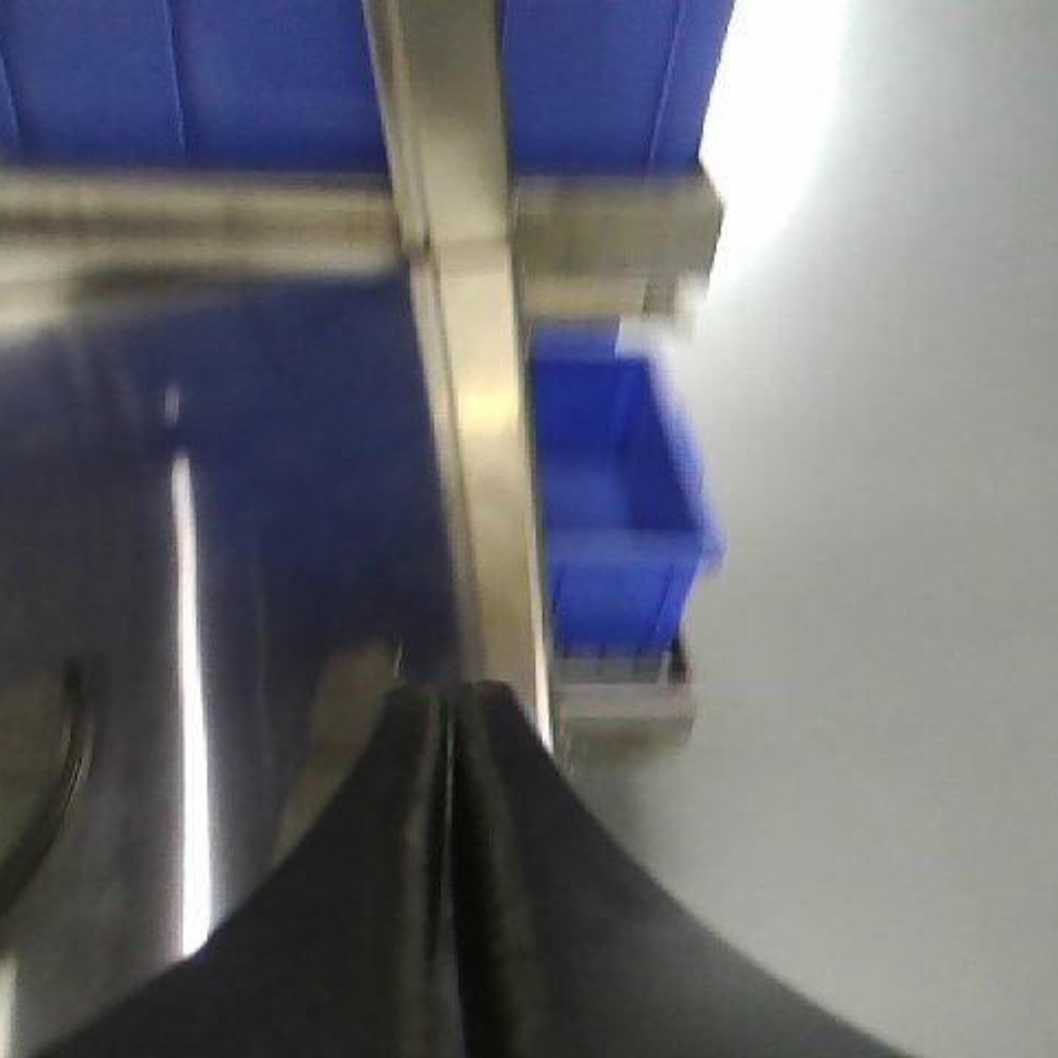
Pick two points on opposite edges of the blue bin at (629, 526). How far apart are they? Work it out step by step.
True size ≈ 34.0 cm
Edge pixels: (615, 358), (640, 652)
Apparent size = √((640 - 615)² + (652 - 358)²) = 295 px
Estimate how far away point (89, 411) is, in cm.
53.6
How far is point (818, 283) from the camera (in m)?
1.979
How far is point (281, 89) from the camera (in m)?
0.644
